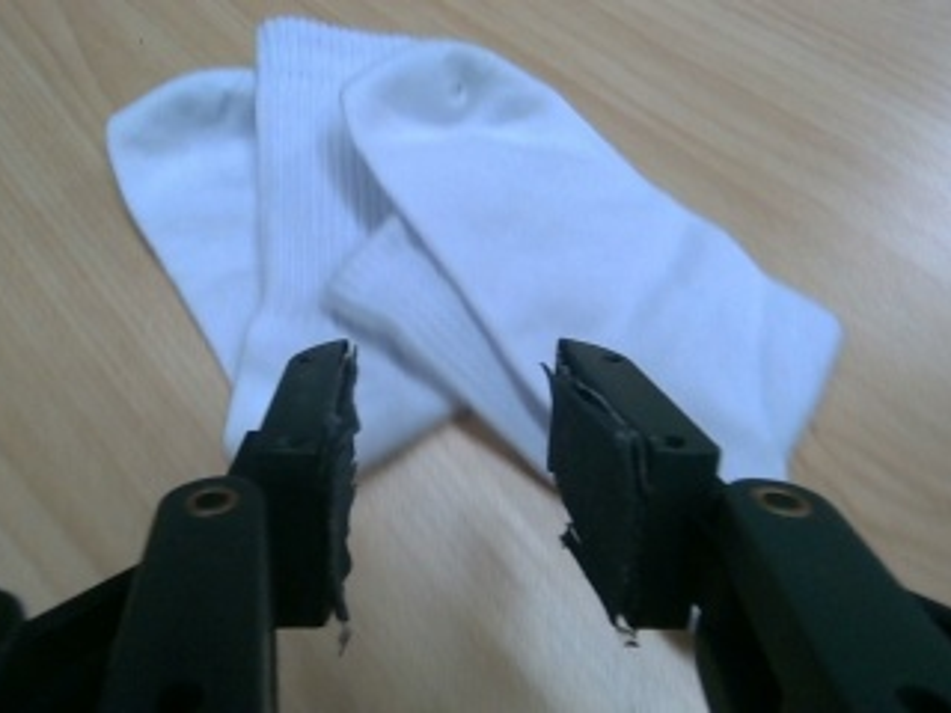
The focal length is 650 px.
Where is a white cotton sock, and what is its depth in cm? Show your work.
Pixel: (575, 256)
Edge pixels: (347, 88), (791, 447)
Apparent size = sqrt((791 - 347)^2 + (447 - 88)^2) = 571 px
Actual size ≈ 15.2 cm
Depth = focal length * actual size / apparent size = 650 * 15.2 / 571 = 17.3 cm
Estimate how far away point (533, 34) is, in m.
0.228
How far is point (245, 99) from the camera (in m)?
0.191
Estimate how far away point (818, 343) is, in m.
0.172
